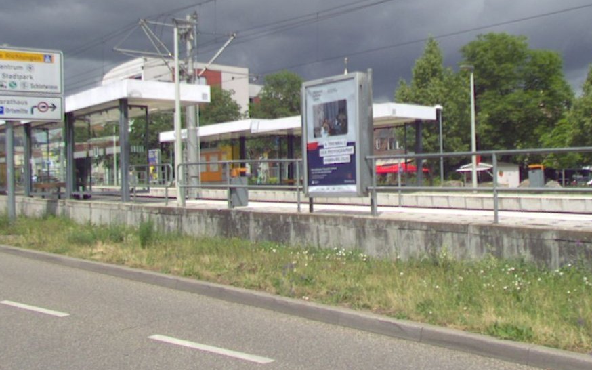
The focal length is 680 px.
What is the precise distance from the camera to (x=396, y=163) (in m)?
9.69

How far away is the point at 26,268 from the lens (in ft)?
39.8

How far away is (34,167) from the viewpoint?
70.8 feet

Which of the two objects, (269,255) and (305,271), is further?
(269,255)

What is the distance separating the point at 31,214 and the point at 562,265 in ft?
58.5

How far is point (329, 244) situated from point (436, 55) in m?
25.1

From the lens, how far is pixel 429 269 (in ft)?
28.9

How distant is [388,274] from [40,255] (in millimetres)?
7790

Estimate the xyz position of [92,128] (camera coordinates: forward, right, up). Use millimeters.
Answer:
(19353, -5776, 1565)

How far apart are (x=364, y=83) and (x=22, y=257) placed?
7.43 m

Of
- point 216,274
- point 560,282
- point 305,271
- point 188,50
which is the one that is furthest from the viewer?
point 188,50

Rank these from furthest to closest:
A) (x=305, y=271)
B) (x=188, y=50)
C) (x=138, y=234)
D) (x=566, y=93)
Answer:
(x=566, y=93)
(x=188, y=50)
(x=138, y=234)
(x=305, y=271)

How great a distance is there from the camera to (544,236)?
7.71 meters

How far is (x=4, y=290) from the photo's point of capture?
9837 millimetres

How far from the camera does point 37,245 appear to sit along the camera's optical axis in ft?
44.8

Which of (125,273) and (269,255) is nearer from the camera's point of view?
(125,273)

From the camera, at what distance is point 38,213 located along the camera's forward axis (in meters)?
20.8

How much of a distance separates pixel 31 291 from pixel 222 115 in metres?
39.1

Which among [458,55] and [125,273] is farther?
[458,55]

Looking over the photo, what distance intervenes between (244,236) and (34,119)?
9129mm

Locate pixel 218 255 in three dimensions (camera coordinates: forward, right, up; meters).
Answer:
(10.80, -1.23, -1.09)

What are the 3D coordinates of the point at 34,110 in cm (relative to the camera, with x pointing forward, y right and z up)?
(1852, -711, 197)

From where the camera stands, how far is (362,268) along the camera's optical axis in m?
9.44
